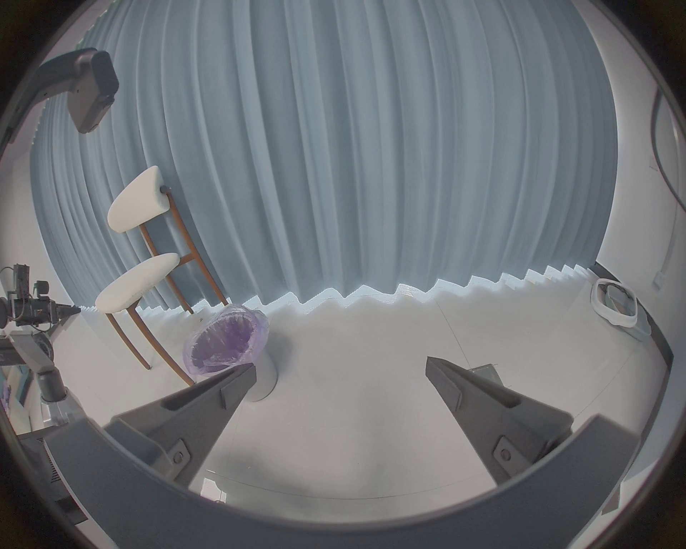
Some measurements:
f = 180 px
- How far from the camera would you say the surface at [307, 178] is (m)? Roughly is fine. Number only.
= 0.63
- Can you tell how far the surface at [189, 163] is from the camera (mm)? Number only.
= 538
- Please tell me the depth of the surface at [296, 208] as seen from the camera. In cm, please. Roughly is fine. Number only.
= 70
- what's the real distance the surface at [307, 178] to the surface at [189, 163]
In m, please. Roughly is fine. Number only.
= 0.50
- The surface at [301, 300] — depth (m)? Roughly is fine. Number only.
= 0.88
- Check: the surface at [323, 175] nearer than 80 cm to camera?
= yes
